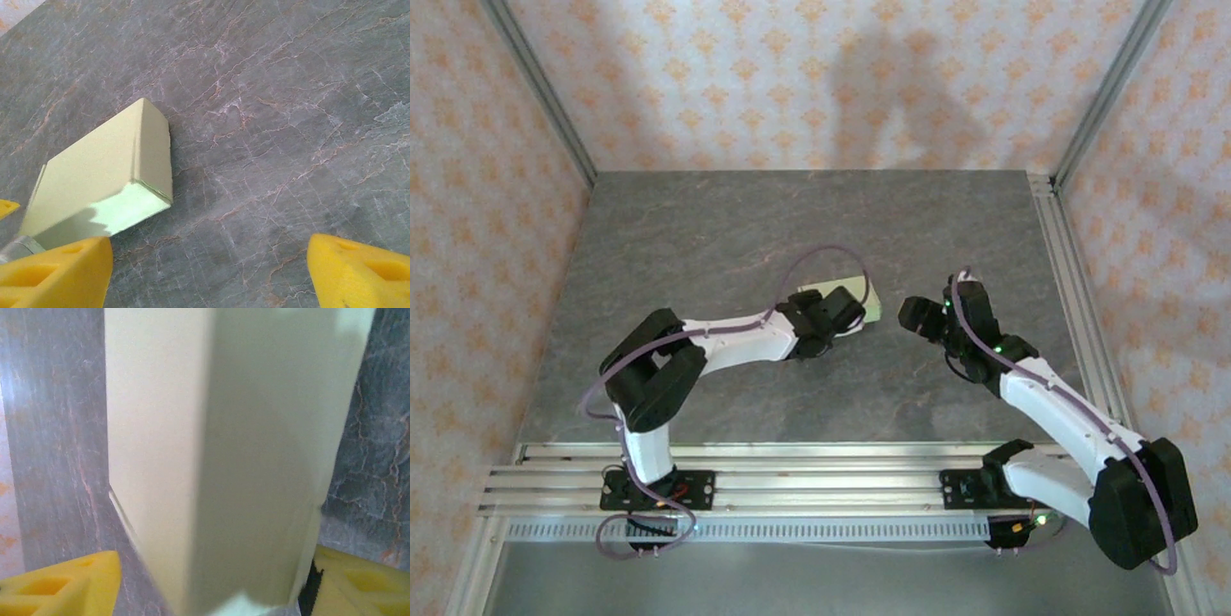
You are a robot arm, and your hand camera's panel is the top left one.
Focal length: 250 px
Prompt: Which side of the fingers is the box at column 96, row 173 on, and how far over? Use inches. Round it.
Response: Something like 4 in to the left.

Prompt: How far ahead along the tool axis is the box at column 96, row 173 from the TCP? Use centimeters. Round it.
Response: About 11 cm.

